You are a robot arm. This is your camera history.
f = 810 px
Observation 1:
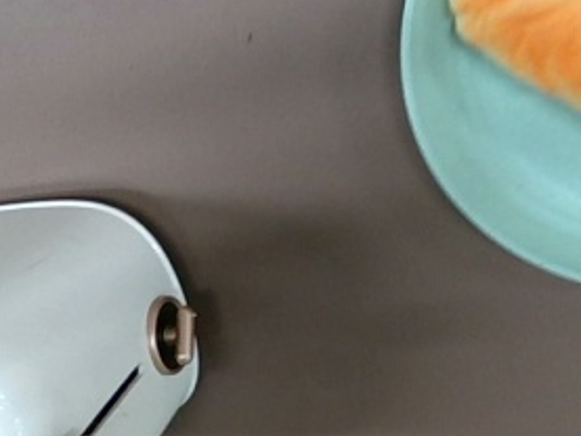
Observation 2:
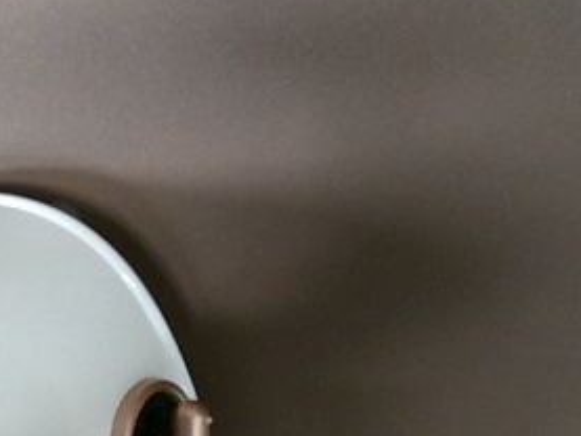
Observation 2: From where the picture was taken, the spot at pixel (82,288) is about 19.4 centimeters away.
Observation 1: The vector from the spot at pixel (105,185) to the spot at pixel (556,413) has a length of 25.5 centimeters.
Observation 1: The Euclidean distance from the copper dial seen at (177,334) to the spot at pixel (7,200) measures 13.1 centimeters.
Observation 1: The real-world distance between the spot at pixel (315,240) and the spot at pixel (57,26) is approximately 16.2 centimeters.
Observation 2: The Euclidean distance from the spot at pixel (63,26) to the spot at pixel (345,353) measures 11.1 centimeters.
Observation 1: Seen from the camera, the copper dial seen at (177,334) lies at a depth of 39.6 centimeters.
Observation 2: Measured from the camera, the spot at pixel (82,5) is 19.8 centimeters away.
